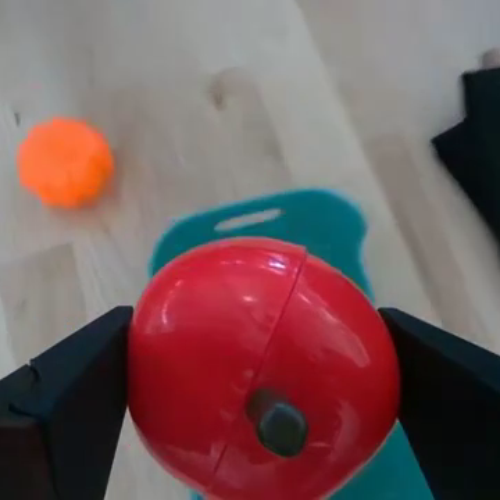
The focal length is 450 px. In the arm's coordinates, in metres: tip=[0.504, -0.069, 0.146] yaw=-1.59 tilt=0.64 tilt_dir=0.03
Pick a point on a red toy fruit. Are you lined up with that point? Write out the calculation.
Red toy fruit: at (264, 365)
Where the gripper would land if lowered straight down: (264, 333)
Gap right in the picture ~ -0.002 m
Gap up in the picture ~ -0.009 m
Picture right, in the arm's axes = (cos(yaw), sin(yaw)) = (cos(-1.59), sin(-1.59)) = (-0.019, -1.000)
Picture up, in the arm's axes = (-sin(yaw), cos(yaw)) = (1.000, -0.019)
Move = gap right * picture right + gap up * picture up = -0.002 * (-0.019, -1.000) + (-0.009) * (1.000, -0.019) = (-0.009, 0.002) m
New position = tip + move = (0.504, -0.069) + (-0.009, 0.002) = (0.495, -0.067) m
Length of the move = sqrt((-0.009)**2 + 0.002**2) = 0.009 m
Lined up (within 0.02 m)? 0.009 < 0.02, so yes
